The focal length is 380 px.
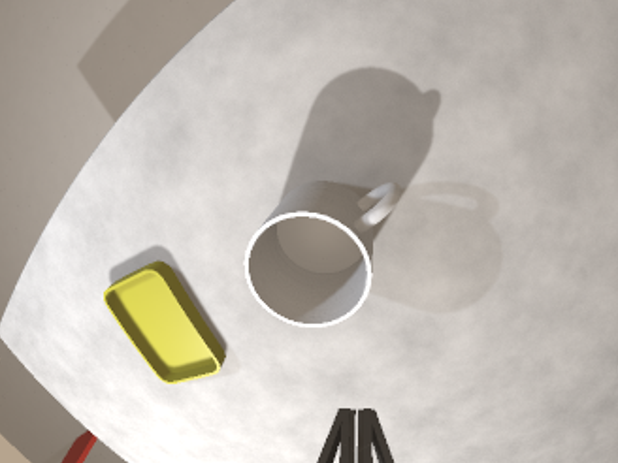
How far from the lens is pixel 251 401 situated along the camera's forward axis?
423mm

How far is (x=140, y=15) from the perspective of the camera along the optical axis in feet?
3.560

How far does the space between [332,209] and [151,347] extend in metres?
0.306

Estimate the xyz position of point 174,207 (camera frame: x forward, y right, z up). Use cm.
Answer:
(34.4, -12.9, 2.4)

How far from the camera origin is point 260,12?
269mm

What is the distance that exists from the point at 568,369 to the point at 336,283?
11.65 inches

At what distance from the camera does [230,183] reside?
1.068 feet

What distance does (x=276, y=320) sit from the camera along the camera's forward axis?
37.1cm

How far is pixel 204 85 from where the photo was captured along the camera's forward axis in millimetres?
298

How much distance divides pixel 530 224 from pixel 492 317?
0.331 feet

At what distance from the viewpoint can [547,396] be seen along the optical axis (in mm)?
355

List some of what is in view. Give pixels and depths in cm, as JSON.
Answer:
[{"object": "mug", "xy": [317, 253], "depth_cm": 33.1}, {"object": "tray", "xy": [164, 324], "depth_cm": 39.6}]

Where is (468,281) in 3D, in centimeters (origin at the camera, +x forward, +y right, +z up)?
(32.0, 14.5, -4.5)

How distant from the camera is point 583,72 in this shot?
23.4 centimetres
